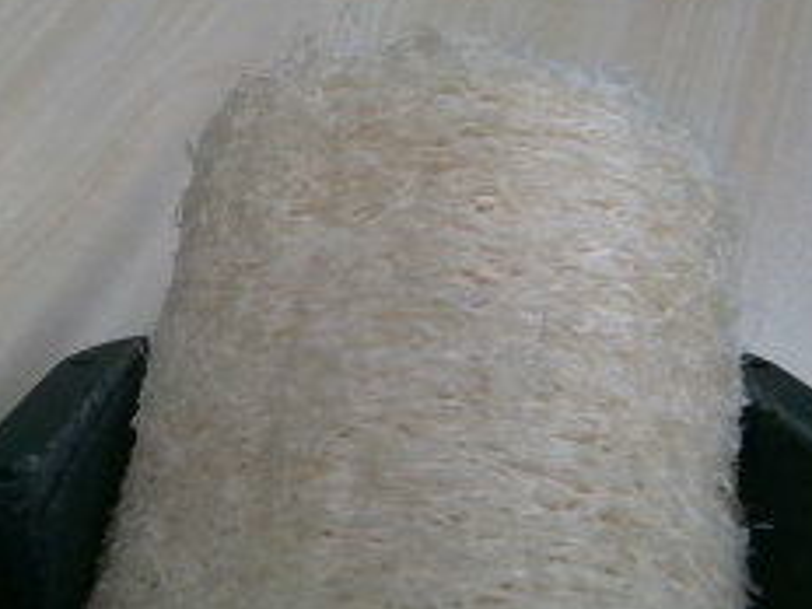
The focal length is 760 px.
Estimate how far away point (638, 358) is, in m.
0.065
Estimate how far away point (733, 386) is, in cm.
7.4
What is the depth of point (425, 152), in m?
0.069
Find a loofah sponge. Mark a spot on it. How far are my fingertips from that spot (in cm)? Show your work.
Where the fingertips would meet: pixel (404, 390), depth ≈ 11.4 cm
Loofah sponge: pixel (425, 575), depth ≈ 5.5 cm
Forward = object depth − fingertip depth = 5.5 − 11.4 = -5.9 cm
Right of the fingertips ≈ -0.3 cm
Down from the fingertips ≈ 1.0 cm
Straight-line distance = √(forward² + right² + down²) = √((-5.9)² + (-0.3)² + 1.0²) = 6.0 cm
